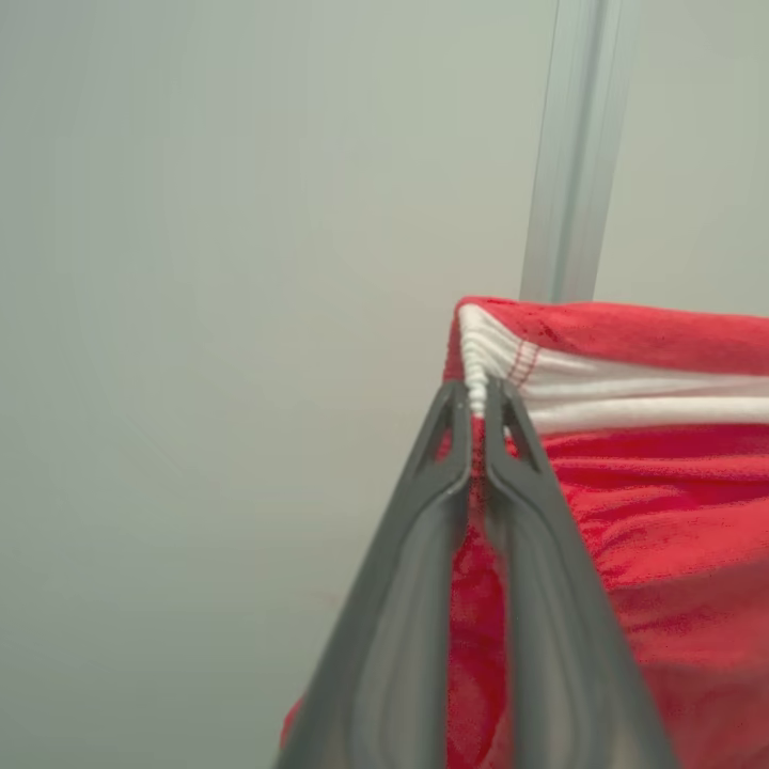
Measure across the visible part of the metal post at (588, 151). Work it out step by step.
Physical size ≈ 6.9 cm
Edge pixels: (539, 145), (618, 155)
Size in the image = √((618 - 539)² + (155 - 145)²) = 80 px
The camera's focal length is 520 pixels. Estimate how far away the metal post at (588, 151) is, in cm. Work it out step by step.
Distance = focal length × physical size / size in the image = 520 × 6.9 / 80 = 44.9 cm
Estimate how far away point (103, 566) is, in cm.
40.5
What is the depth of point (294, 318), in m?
0.397
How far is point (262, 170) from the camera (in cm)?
37.0
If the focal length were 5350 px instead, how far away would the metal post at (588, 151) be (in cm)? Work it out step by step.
Distance = focal length × physical size / size in the image = 5350 × 6.9 / 80 = 461.4 cm
